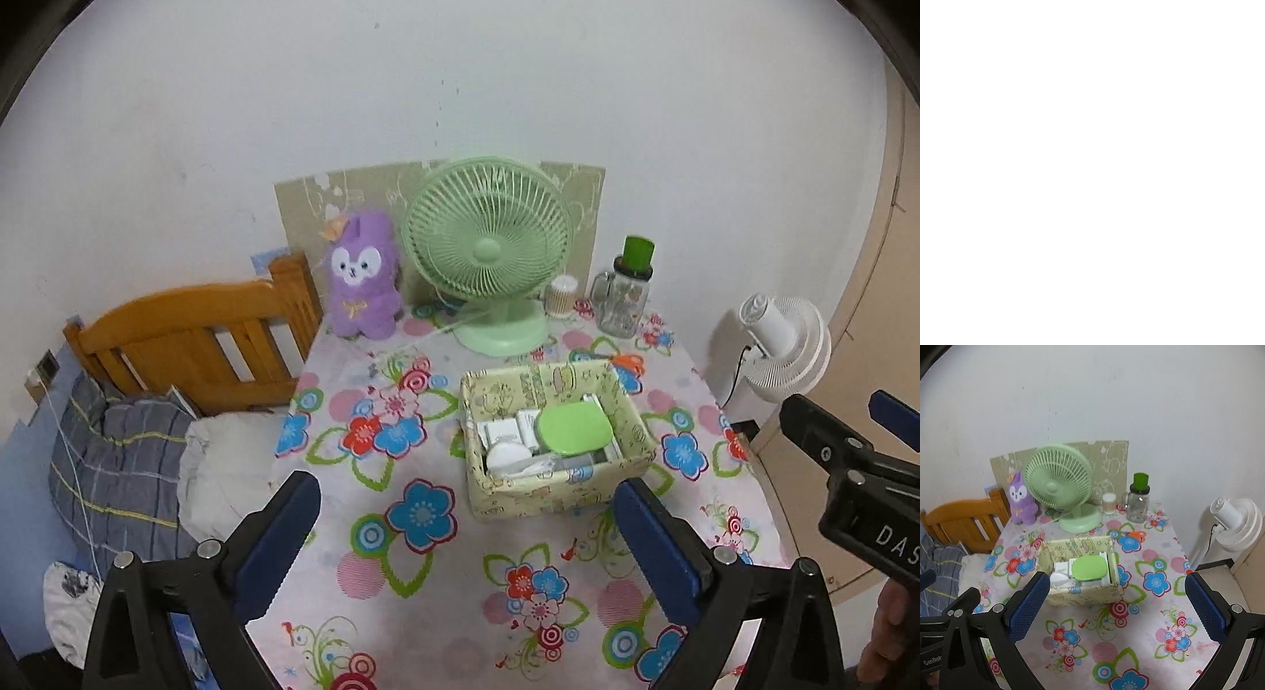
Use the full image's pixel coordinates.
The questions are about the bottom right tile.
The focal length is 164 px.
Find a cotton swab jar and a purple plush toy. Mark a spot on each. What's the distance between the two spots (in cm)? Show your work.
Cotton swab jar: at (1109, 504), depth ≈ 63.0 cm
Purple plush toy: at (1021, 499), depth ≈ 55.3 cm
Offset in the image plane ≈ 34.1 cm
Depth offset = 63.0 - 55.3 = 7.7 cm
Distance = sqrt(offset in the image plane^2 + depth offset^2) = sqrt(34.1^2 + 7.7^2) = 35.0 cm
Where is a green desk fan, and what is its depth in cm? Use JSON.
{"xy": [1060, 486], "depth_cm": 41.0}
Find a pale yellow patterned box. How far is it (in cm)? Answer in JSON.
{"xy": [1054, 599], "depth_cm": 33.1}
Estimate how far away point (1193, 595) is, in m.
0.09
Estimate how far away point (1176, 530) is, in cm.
88.4
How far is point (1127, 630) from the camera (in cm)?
33.1
